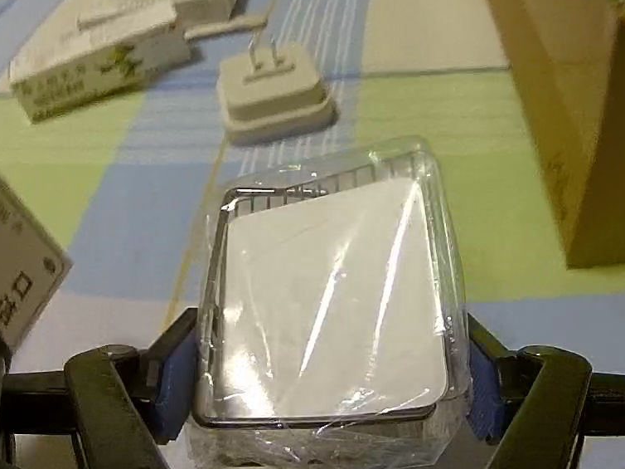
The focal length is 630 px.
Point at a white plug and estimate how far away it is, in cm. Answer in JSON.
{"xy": [269, 88], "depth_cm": 34.8}
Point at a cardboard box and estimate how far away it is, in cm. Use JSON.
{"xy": [76, 69], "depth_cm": 39.0}
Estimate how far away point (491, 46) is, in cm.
39.7
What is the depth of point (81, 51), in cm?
38.6
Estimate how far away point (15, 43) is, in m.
0.485
